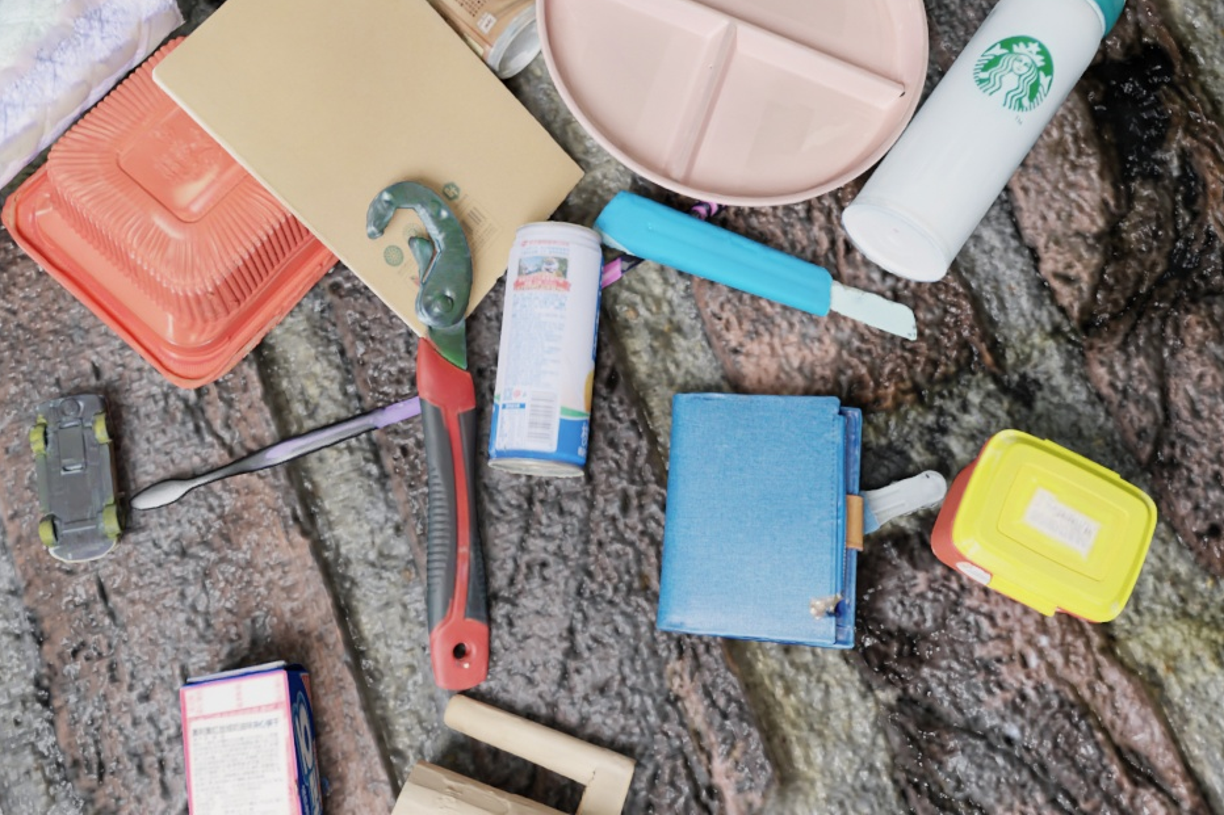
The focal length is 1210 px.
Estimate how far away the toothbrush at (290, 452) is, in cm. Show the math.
Edge pixels: (130, 505), (419, 402)
Physical span parallel to the image plane ≈ 17.2 cm
Span in the image = √((419 − 130)² + (505 − 402)²) = 307 px
Depth = focal length × physical span ÷ span in the image = 1210 × 17.2 ÷ 307 = 67.8 cm
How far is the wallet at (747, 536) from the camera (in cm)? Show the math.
Edge pixels: (758, 395), (759, 641)
Physical span parallel to the image plane ≈ 13.3 cm
Span in the image = √((759 − 758)² + (641 − 395)²) = 246 px
Depth = focal length × physical span ÷ span in the image = 1210 × 13.3 ÷ 246 = 65.4 cm
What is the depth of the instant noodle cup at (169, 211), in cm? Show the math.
Edge pixels: (79, 120), (273, 327)
Physical span parallel to the image plane ≈ 16.0 cm
Span in the image = √((273 − 79)² + (327 − 120)²) = 284 px
Depth = focal length × physical span ÷ span in the image = 1210 × 16.0 ÷ 284 = 68.2 cm
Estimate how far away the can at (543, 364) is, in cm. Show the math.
Edge pixels: (561, 221), (535, 476)
Physical span parallel to the image plane ≈ 14.1 cm
Span in the image = √((561 − 535)² + (476 − 221)²) = 256 px
Depth = focal length × physical span ÷ span in the image = 1210 × 14.1 ÷ 256 = 66.6 cm
